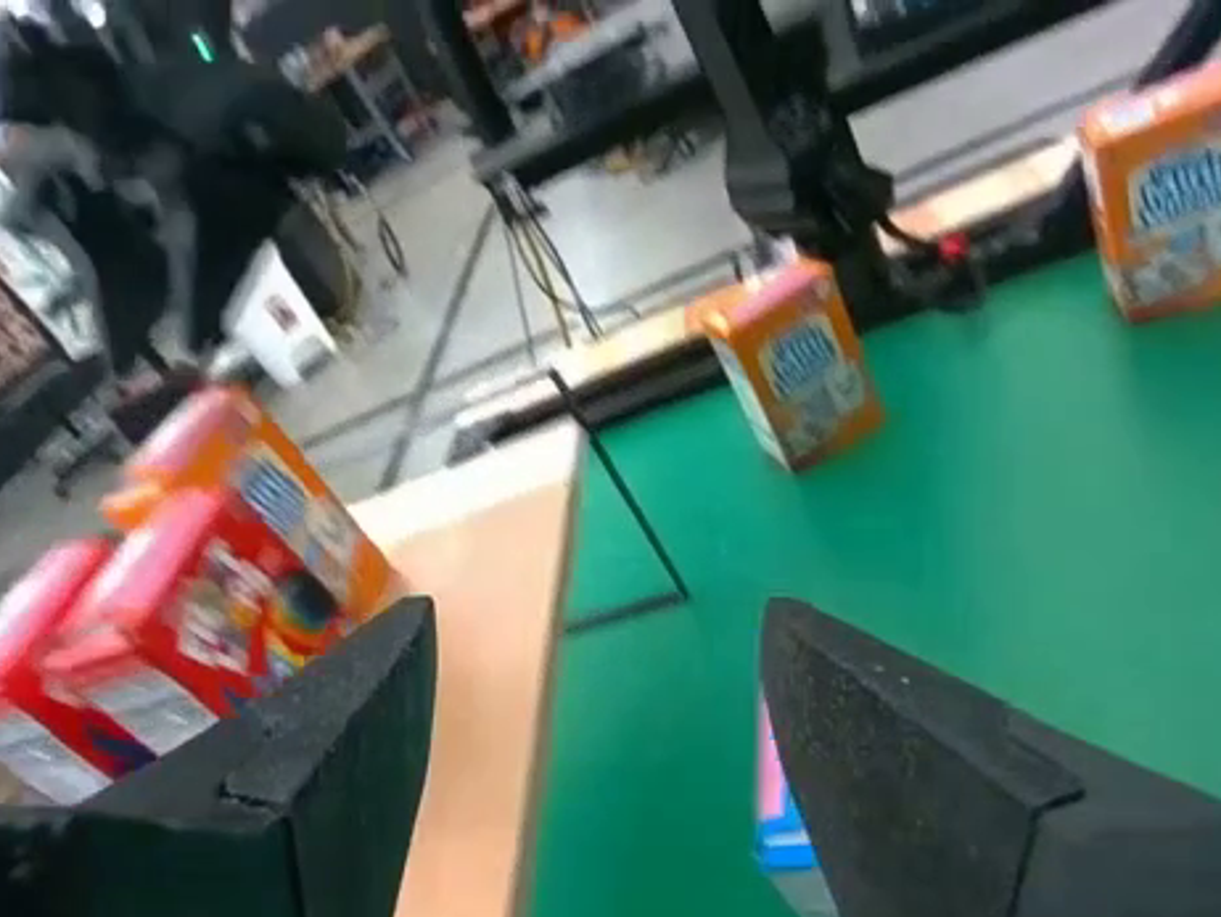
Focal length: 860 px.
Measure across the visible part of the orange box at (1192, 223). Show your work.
Physical size ≈ 12.8 cm
Endpoints: (1162, 86), (1210, 303)
Apparent size = √((1210 - 1162)² + (303 - 86)²) = 222 px
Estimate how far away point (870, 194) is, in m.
0.589
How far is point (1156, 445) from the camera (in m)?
0.441
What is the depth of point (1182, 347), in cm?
47.9
